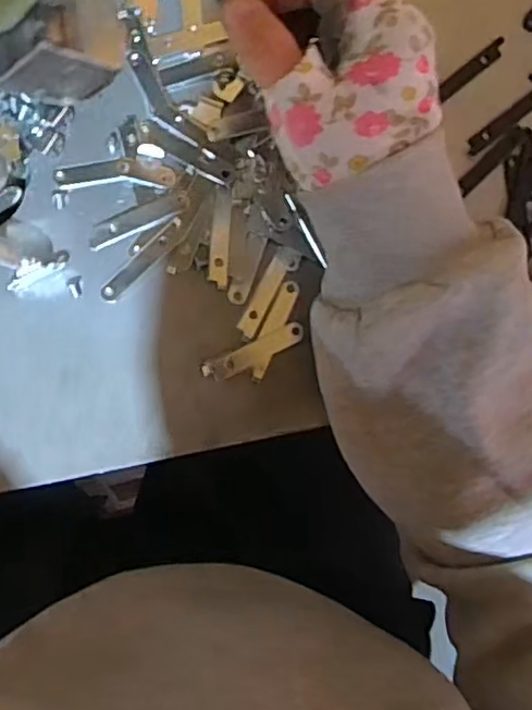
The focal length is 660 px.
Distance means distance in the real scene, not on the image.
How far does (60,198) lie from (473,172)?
8.32 inches

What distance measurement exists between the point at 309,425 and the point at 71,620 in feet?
0.551

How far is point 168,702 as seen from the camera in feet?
0.871

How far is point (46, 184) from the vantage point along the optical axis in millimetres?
321

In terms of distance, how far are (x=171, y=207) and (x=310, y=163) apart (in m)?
0.091

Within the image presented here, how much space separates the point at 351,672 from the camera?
28.9 centimetres

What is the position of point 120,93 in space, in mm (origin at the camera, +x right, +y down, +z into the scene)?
(-72, -130, 325)

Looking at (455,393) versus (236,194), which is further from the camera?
(236,194)

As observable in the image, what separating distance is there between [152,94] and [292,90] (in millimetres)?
107

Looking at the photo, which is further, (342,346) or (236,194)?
(236,194)

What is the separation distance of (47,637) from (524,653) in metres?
0.234

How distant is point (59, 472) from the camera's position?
12.39 inches

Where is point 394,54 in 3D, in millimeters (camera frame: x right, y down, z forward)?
(48, -112, 247)

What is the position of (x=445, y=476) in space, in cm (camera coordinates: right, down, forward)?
(7.8, 5.3, 28.7)

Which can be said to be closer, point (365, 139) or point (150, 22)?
point (365, 139)

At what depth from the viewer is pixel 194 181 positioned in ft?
1.065

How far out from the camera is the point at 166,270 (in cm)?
32.4

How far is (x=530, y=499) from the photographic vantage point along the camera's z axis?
280mm

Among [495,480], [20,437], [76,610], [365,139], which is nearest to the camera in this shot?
[365,139]

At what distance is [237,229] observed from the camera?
0.327 meters

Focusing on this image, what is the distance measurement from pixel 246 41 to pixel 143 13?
0.334ft

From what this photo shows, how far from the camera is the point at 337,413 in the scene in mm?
307

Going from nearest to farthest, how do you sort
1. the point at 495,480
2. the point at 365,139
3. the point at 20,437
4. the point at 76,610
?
the point at 365,139, the point at 495,480, the point at 20,437, the point at 76,610
